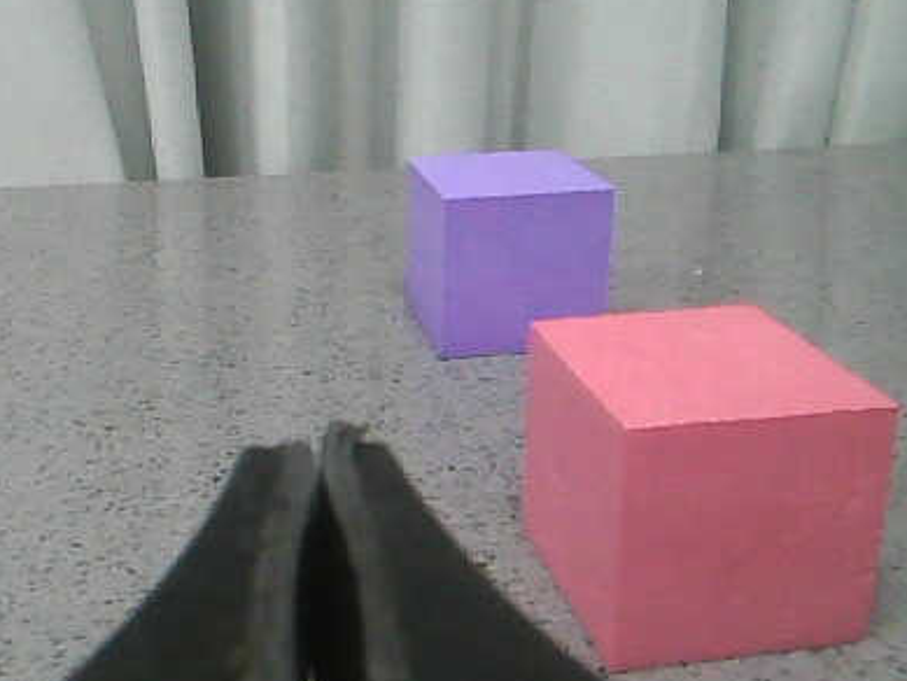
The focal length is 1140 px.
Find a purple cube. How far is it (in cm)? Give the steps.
Position in the image: (509, 229)
Edge pixels: (409, 254), (609, 254)
Apparent size = 609 - 409 = 200 px
Real size ≈ 7.5 cm
Distance = focal length * real size / apparent size = 1140 * 7.5 / 200 = 42.8 cm
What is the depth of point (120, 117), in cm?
65.5
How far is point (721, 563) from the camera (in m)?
0.244
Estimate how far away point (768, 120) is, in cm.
69.1
